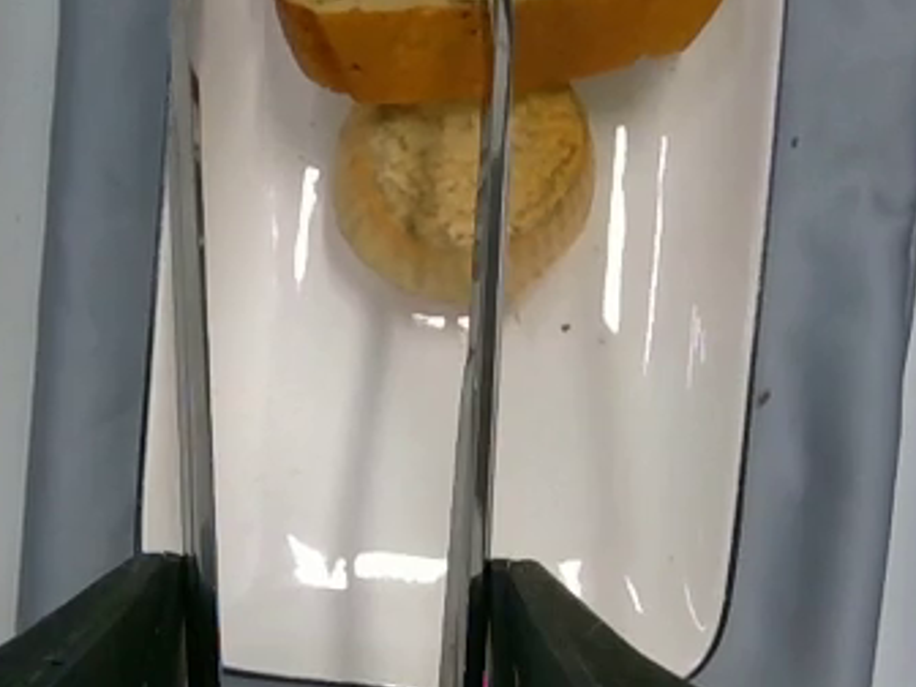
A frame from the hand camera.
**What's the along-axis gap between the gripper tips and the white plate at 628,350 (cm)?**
12.5 cm

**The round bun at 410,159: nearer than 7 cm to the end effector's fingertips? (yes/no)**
no

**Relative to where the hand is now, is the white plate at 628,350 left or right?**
right

